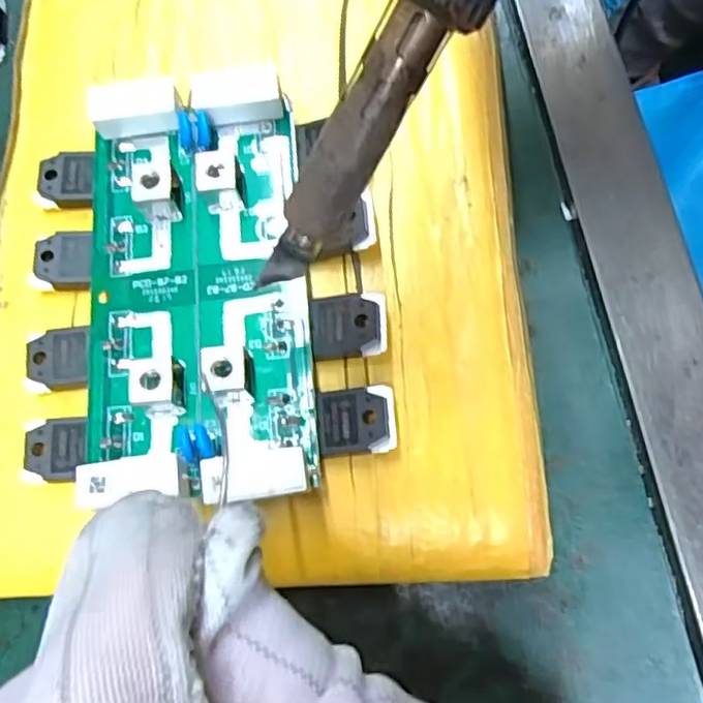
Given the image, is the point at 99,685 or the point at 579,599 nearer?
the point at 99,685

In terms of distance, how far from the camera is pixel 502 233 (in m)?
0.17

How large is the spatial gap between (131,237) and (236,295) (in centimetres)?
3.2

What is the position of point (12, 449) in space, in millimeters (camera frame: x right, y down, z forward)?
(-81, 23, 159)

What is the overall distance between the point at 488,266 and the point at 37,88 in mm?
141

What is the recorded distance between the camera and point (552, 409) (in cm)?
17.1

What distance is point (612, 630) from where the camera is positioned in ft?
0.50

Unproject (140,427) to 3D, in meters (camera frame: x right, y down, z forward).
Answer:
(-0.050, 0.018, 0.155)

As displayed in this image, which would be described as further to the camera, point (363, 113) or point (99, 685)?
point (363, 113)

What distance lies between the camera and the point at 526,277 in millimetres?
181

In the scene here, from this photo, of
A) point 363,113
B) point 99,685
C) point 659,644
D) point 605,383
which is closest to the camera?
point 99,685

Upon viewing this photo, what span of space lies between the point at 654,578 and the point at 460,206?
0.10 meters

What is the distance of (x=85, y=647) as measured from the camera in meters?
0.08

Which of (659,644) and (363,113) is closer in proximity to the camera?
(363,113)

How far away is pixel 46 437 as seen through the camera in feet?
0.52

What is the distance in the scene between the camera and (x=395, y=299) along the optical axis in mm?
167

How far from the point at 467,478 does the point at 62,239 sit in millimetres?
120

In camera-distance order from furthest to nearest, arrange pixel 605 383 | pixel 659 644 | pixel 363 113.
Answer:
pixel 605 383 > pixel 659 644 > pixel 363 113

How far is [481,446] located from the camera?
0.512 ft

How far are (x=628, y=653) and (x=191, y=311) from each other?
0.425 feet

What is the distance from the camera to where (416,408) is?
15.9cm

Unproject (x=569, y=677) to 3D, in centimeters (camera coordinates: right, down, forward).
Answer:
(5.0, 7.5, 15.3)
